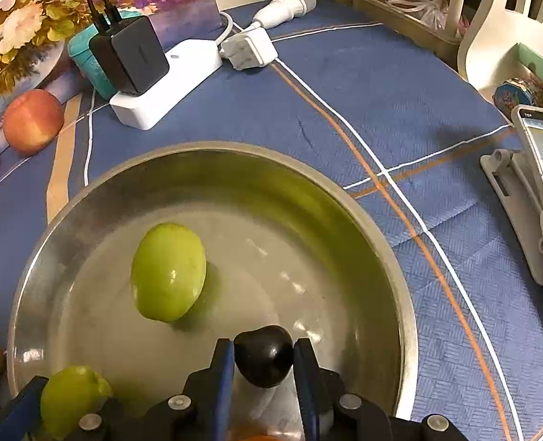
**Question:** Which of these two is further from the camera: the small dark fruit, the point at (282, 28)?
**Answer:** the point at (282, 28)

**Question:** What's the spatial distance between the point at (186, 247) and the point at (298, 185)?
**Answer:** roughly 6.7 cm

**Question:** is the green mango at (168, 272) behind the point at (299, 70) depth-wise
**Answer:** no

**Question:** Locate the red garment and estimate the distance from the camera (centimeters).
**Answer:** not found

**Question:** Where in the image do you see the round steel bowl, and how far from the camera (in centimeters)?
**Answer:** (356, 211), 13.9 cm

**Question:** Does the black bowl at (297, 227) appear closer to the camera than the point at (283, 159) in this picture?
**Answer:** black bowl not visible

